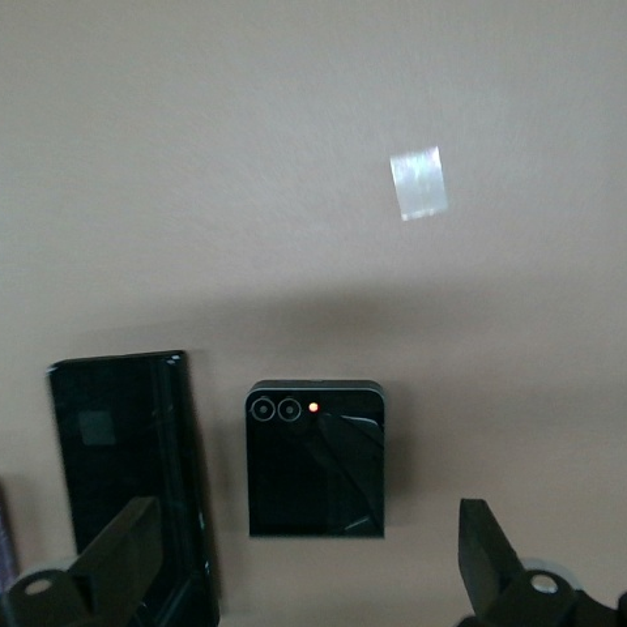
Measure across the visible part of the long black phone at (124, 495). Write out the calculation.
Actual size ~ 7.1 cm
Endpoints: (70, 503), (202, 484)
Size in the image = sqrt((202 - 70)**2 + (503 - 484)**2) = 133 px
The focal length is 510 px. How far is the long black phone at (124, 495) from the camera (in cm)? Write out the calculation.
Depth = focal length * actual size / size in the image = 510 * 7.1 / 133 = 27.2 cm
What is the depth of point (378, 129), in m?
0.246
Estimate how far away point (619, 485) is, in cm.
27.6
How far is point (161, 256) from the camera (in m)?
0.258
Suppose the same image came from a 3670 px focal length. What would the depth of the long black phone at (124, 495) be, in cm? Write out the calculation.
Depth = focal length * actual size / size in the image = 3670 * 7.1 / 133 = 195.9 cm
